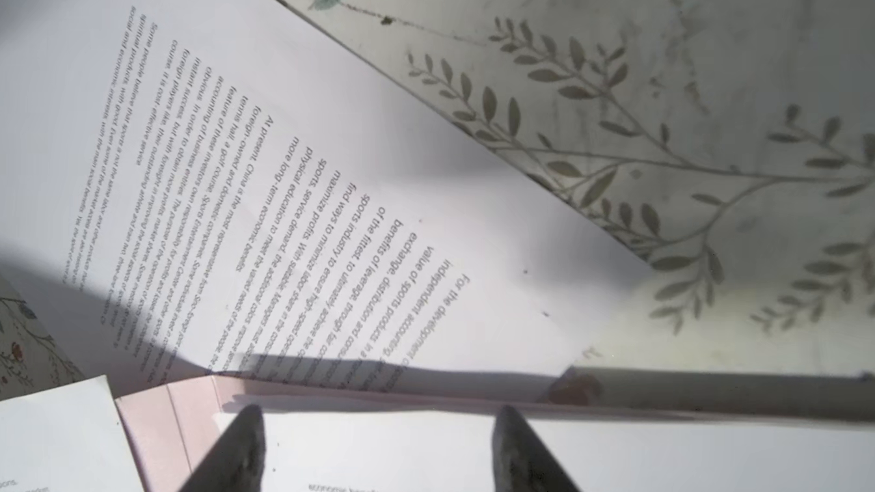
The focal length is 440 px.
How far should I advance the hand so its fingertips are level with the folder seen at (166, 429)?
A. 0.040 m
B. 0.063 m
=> B. 0.063 m
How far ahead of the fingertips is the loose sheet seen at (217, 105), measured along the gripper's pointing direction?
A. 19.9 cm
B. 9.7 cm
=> B. 9.7 cm
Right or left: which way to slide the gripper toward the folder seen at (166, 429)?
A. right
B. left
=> B. left
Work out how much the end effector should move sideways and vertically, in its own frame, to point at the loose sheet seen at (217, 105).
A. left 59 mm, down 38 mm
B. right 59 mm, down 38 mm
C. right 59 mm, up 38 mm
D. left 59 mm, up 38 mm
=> D. left 59 mm, up 38 mm
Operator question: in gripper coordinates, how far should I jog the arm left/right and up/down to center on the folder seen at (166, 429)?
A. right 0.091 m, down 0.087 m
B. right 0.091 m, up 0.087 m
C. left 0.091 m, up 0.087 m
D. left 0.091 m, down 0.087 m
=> D. left 0.091 m, down 0.087 m
